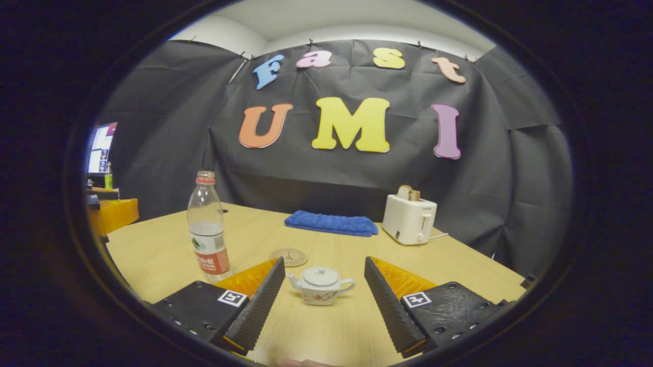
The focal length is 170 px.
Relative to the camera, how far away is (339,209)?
0.751m

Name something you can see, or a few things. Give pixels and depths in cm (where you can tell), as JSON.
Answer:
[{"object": "folded blue towel", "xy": [332, 224], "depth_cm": 64.2}, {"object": "white toaster", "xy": [410, 218], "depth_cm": 46.5}, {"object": "small white teapot", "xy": [320, 286], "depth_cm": 19.3}, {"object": "water bottle", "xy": [207, 230]}, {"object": "round coaster", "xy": [289, 257], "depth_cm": 35.8}]

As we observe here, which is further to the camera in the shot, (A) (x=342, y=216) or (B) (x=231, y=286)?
(A) (x=342, y=216)

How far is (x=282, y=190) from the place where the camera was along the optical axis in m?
0.788

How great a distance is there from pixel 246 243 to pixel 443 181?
0.830m

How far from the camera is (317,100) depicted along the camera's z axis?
749 millimetres

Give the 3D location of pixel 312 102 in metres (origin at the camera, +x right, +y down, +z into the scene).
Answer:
(-0.089, -0.520, 0.760)

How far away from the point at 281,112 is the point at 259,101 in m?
0.228

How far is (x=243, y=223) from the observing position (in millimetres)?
547

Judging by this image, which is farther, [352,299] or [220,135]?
[220,135]

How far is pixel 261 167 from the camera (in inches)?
31.58

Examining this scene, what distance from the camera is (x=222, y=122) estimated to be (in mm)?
839

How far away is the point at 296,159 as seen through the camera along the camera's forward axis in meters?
0.770

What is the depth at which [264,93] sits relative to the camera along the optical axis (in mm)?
830

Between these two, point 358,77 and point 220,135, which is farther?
point 220,135

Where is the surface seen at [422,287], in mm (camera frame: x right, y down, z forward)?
(64, 77, 78)

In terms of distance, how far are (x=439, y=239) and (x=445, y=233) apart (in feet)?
0.240

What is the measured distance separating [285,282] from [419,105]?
0.929 meters
